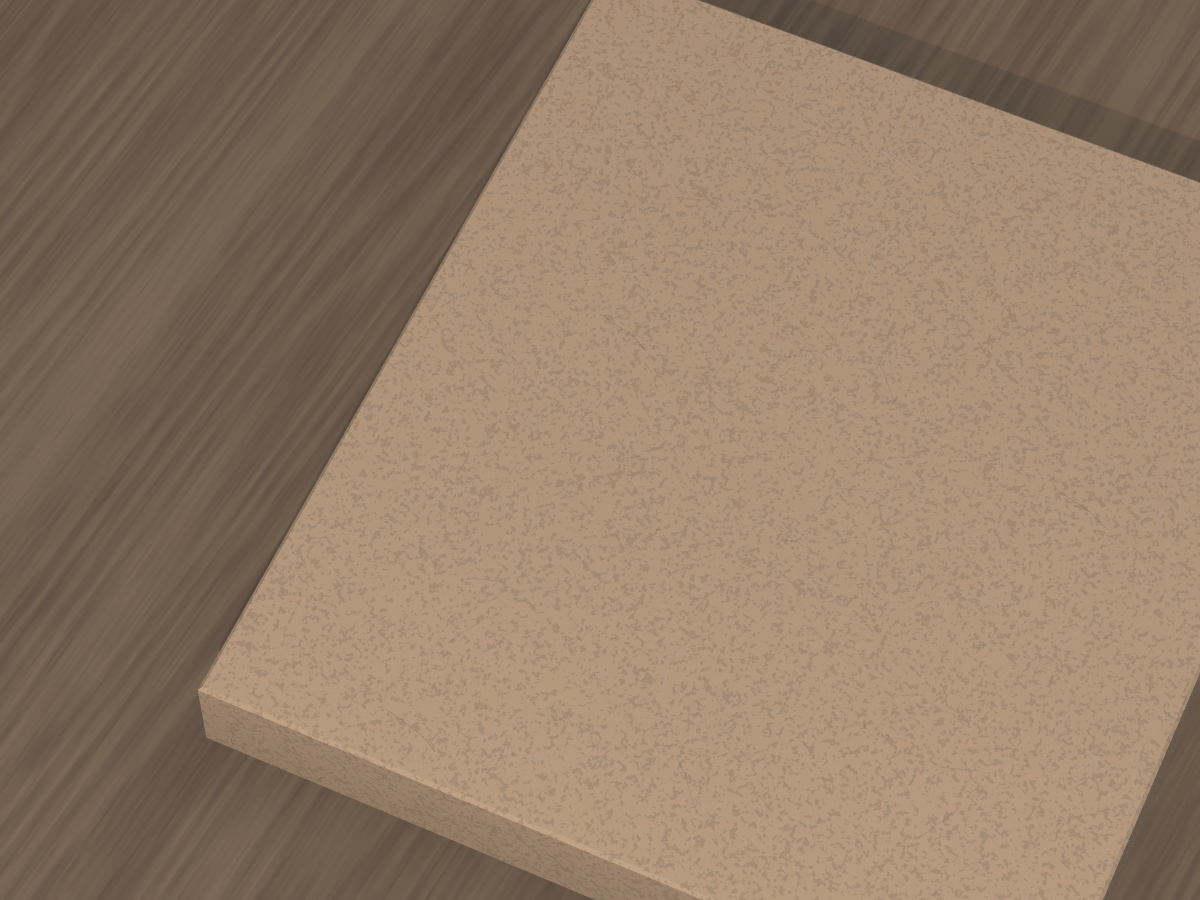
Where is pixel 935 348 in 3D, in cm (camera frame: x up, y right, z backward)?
(2.2, 7.3, -88.1)

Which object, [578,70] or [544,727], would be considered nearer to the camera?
[544,727]

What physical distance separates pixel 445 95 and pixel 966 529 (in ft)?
0.573

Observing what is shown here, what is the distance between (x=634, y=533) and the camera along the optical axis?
857mm

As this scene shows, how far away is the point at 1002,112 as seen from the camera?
0.914 metres

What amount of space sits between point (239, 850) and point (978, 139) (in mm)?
232

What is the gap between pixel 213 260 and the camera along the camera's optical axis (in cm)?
92.1

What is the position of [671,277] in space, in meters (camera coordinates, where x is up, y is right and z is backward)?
(0.038, 0.016, -0.891)

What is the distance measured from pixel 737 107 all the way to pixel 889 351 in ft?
0.239

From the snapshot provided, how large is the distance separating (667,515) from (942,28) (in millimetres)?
163

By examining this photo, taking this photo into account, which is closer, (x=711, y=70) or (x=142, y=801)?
(x=142, y=801)

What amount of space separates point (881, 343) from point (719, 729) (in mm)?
101

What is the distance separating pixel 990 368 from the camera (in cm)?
87.9

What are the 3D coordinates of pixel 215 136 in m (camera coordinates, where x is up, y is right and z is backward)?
(0.073, -0.089, -0.938)

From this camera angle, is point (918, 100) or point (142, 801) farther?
point (918, 100)

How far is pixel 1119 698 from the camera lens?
83.7 centimetres

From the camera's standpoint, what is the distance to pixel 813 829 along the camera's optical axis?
82.2 cm

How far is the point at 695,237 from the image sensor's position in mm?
896

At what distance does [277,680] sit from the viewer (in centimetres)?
83.9

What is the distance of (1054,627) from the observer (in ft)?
2.775

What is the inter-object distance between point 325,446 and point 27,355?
2.83 inches
